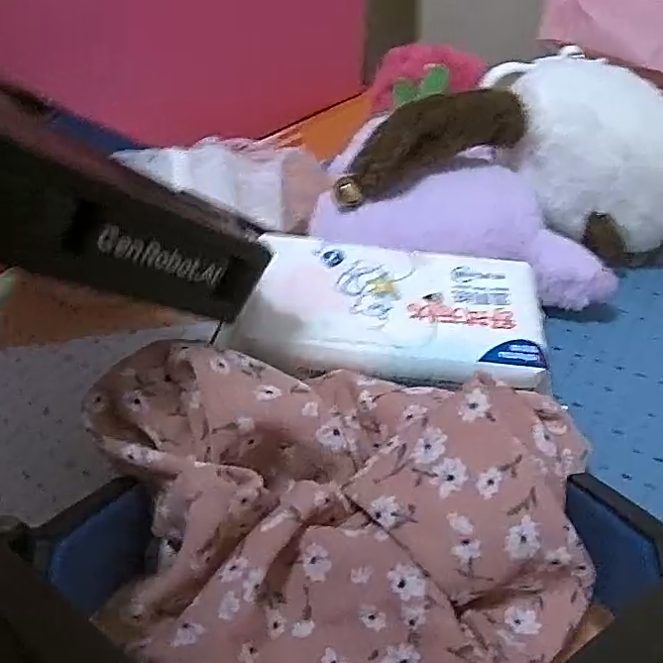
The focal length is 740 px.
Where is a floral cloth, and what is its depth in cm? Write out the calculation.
Position in the image: (354, 526)
Endpoints: (152, 517), (571, 520)
Span in the image = sqrt((571 - 152)^2 + (520 - 517)^2) = 419 px
Real span ≈ 6.8 cm
Distance = focal length * real span / span in the image = 740 * 6.8 / 419 = 12.0 cm
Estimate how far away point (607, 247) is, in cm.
24.3
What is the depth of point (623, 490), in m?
0.169
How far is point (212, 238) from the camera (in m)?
0.139
